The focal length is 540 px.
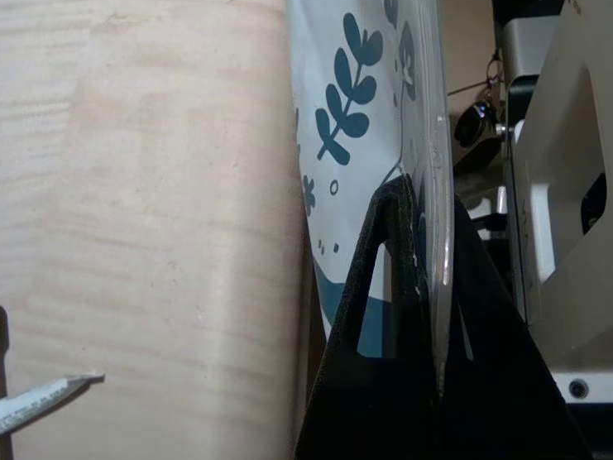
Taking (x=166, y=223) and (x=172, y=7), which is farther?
(x=172, y=7)

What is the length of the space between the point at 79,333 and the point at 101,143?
0.339ft

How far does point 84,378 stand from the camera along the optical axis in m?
0.264

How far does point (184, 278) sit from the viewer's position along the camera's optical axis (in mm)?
279

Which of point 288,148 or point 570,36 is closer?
point 570,36

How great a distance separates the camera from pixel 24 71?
0.336m

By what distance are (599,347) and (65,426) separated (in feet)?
0.807

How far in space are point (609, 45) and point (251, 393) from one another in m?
0.210

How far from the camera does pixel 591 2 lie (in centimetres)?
18.3

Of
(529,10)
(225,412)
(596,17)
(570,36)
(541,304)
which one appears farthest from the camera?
(529,10)

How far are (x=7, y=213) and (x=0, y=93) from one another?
77 mm

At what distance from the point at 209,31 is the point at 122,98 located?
0.064 m

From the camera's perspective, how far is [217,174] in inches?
11.58

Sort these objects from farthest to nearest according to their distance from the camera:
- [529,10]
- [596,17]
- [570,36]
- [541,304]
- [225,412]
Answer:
1. [529,10]
2. [541,304]
3. [225,412]
4. [570,36]
5. [596,17]

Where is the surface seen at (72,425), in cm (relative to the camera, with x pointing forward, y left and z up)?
(26.7, 10.7, -9.1)

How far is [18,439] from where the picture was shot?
0.269 meters

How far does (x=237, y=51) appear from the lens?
316 mm

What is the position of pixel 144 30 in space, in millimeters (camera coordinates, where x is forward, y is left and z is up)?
(331, 95, 119)

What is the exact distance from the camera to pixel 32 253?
298 millimetres

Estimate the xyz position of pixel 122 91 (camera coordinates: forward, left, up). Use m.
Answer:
(0.320, 0.104, 0.079)

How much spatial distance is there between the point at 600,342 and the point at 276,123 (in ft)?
0.646

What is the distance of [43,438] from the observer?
0.267 m

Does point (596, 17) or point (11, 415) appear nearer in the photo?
point (596, 17)
